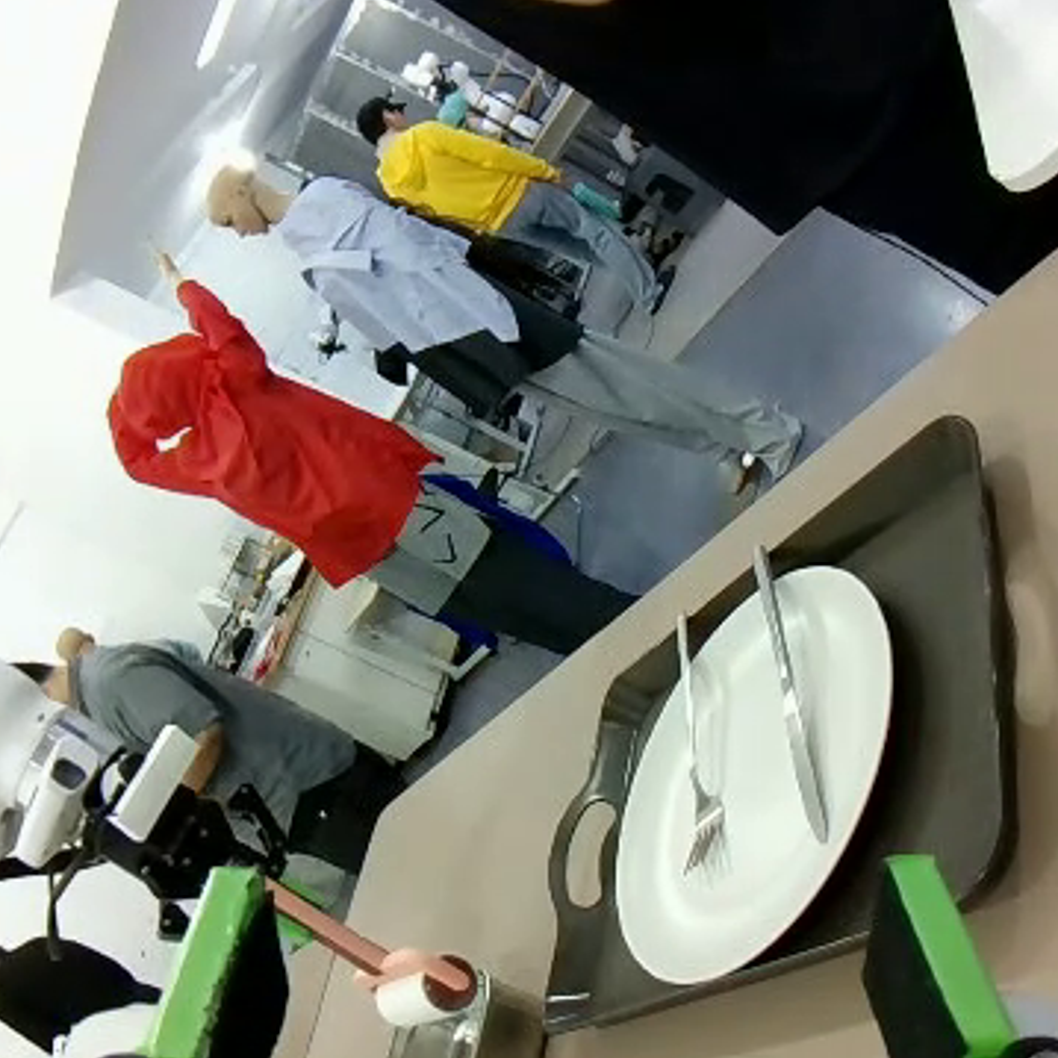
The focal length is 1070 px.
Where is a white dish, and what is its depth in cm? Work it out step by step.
Location: (696, 923)
Edges: (655, 976), (854, 578)
Size in the image = √((854 - 655)² + (976 - 578)²) = 445 px
Real size ≈ 25.4 cm
Depth = focal length · real size / size in the image = 1070 · 25.4 / 445 = 61.1 cm
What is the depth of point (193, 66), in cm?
380.9
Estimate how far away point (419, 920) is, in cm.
106.6
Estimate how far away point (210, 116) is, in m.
4.38
